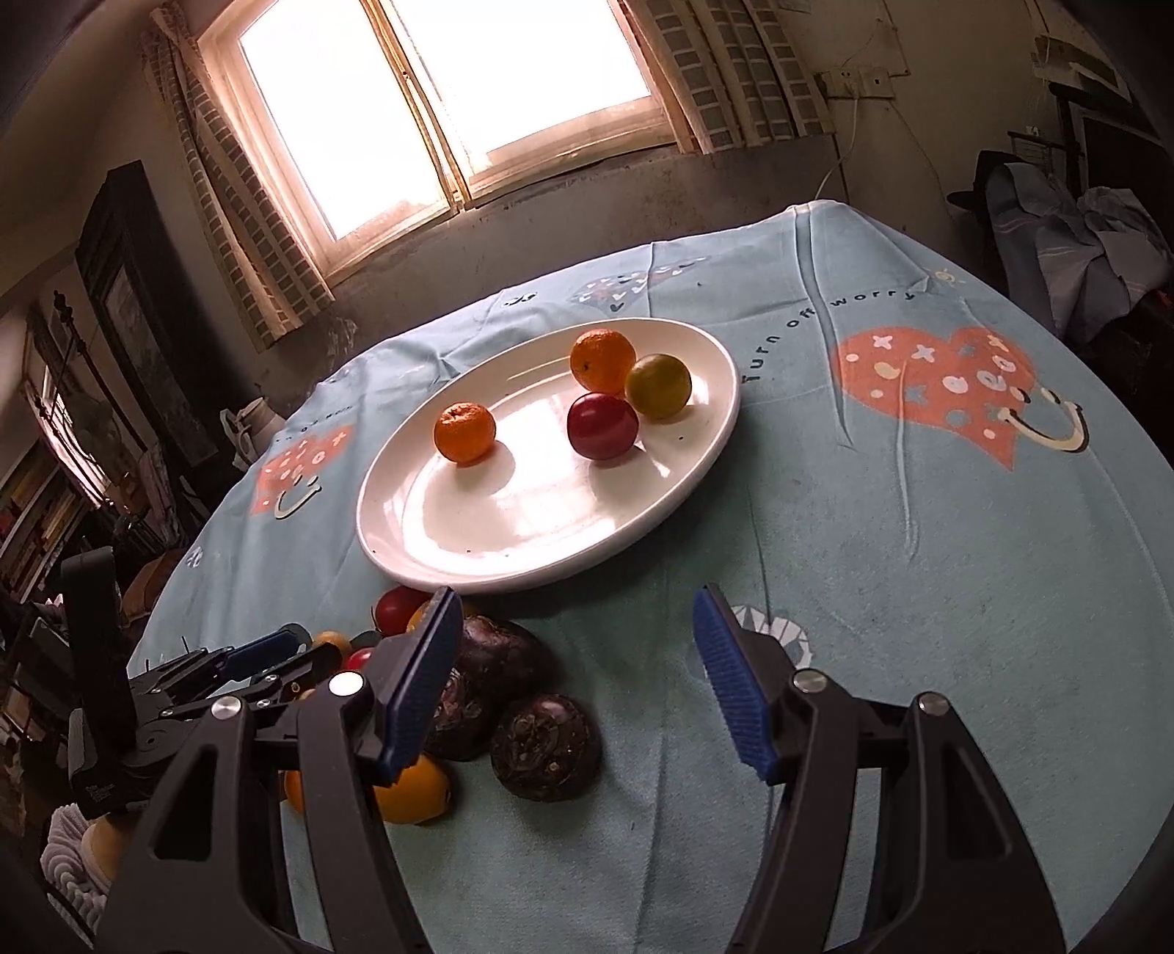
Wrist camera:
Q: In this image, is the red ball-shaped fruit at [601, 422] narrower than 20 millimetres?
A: No.
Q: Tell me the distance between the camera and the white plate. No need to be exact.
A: Approximately 250 millimetres.
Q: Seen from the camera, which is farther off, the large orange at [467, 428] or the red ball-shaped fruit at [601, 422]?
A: The large orange.
